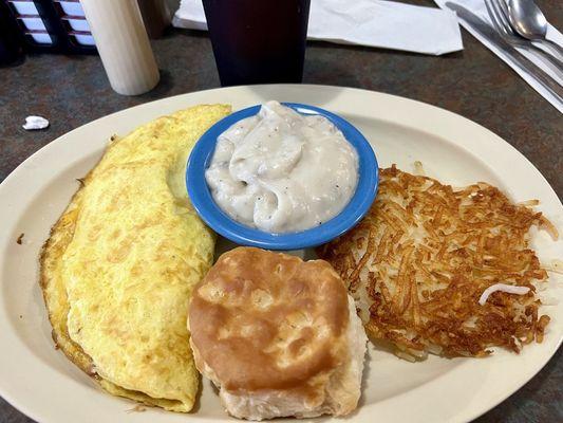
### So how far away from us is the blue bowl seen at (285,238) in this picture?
Roughly 44 centimeters.

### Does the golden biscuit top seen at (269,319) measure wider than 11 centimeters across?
no

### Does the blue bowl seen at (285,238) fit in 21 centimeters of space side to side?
yes

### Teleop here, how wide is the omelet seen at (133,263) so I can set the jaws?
Maybe 10 centimeters.

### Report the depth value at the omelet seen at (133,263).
The depth is 44 centimeters.

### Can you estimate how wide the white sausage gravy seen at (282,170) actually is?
roughly 9 centimeters

